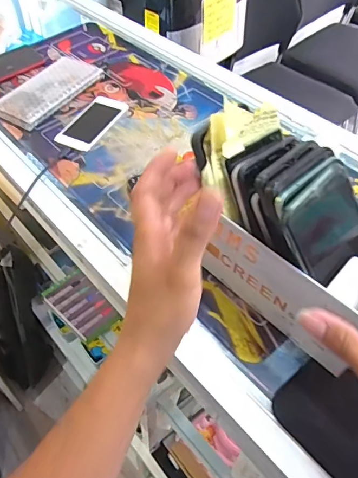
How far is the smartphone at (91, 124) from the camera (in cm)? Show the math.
Opposite edges: (68, 147), (116, 100)
Physical size across the view ≈ 10.0 cm
Apparent size = √((116 - 68)² + (147 - 100)²) = 67 px
Focal length ≈ 430 px
Depth = focal length × physical size / apparent size = 430 × 10.0 / 67 = 64.2 cm
